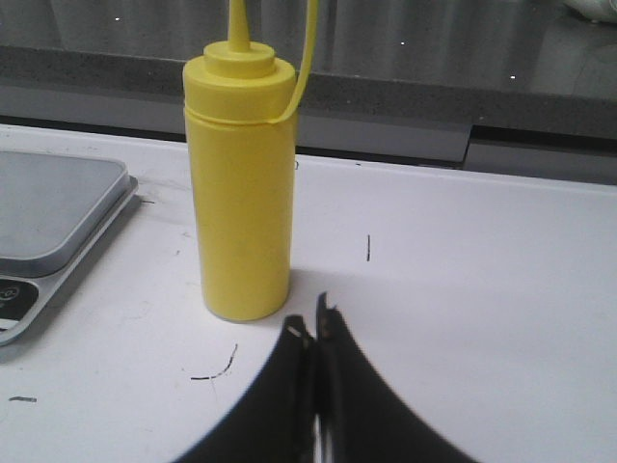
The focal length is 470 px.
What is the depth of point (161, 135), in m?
0.56
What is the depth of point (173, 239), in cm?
39.7
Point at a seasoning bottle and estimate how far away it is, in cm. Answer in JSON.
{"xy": [242, 182], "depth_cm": 26.1}
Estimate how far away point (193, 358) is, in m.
0.29
